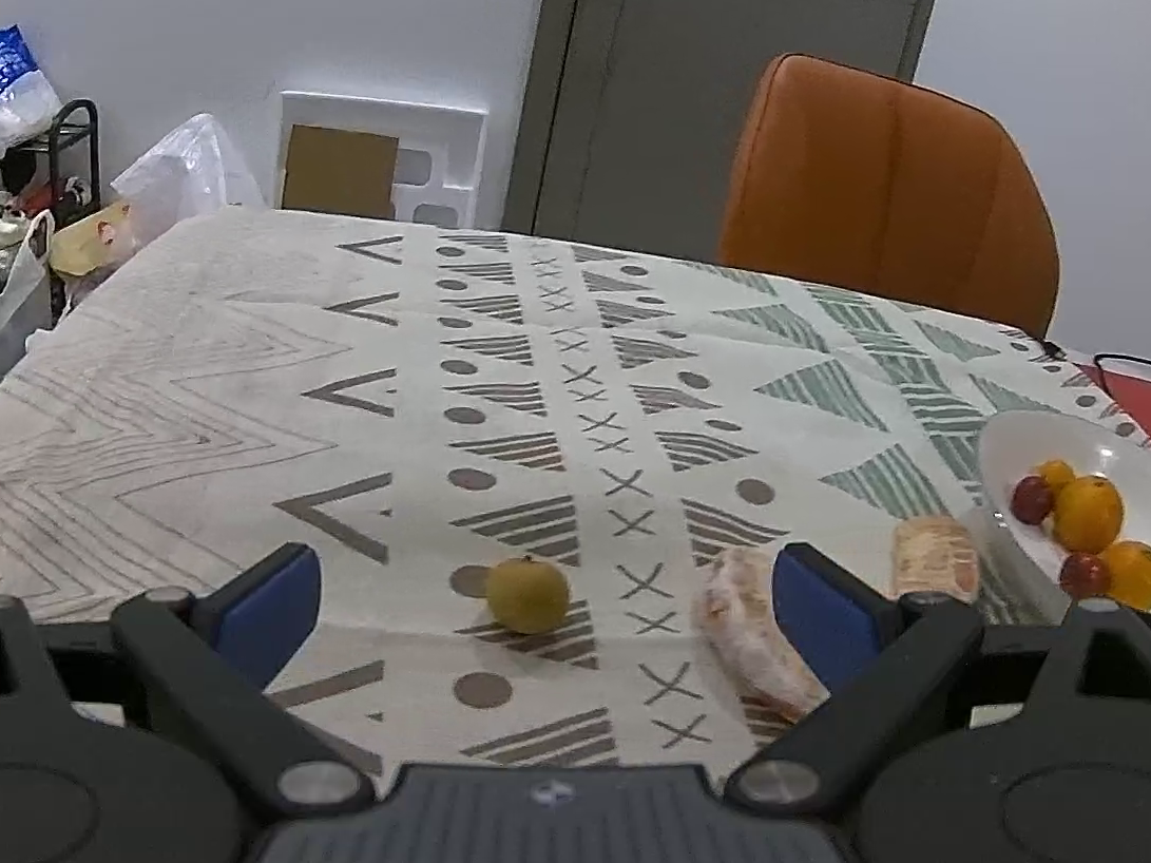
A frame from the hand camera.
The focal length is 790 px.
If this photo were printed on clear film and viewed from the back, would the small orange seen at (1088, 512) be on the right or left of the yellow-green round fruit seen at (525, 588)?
left
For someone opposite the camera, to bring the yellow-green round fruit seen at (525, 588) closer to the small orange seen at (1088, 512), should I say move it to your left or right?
left
